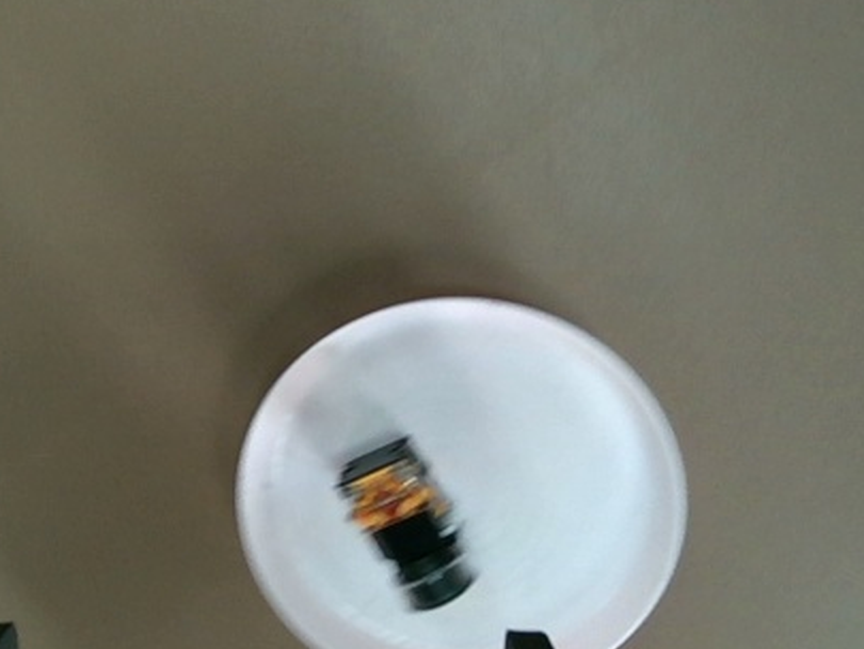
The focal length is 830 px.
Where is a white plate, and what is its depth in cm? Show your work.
Location: (542, 436)
Endpoints: (250, 567), (667, 428)
Apparent size = √((667 − 250)² + (567 − 428)²) = 440 px
Actual size ≈ 18.8 cm
Distance from the camera = focal length × actual size ÷ apparent size = 830 × 18.8 ÷ 440 = 35.5 cm
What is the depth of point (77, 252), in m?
0.36
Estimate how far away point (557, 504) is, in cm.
35.5
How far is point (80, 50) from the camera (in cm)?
33.8
